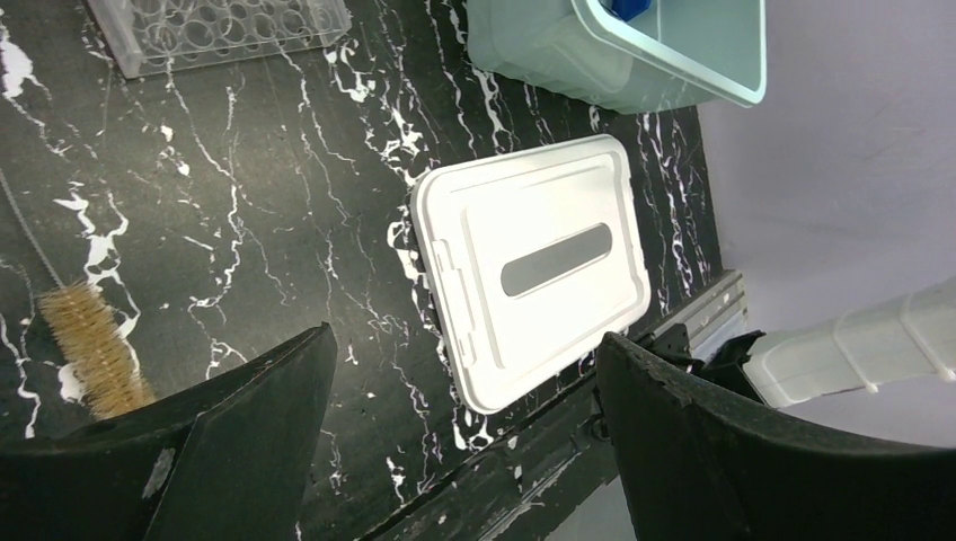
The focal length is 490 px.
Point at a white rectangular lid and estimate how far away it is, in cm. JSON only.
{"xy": [522, 214], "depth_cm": 44.8}
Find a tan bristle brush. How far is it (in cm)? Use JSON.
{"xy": [78, 315], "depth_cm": 24.5}
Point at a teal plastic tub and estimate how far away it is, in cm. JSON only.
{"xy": [675, 59], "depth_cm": 36.7}
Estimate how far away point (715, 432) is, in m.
0.076
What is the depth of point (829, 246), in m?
0.651
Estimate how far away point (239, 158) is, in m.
0.308
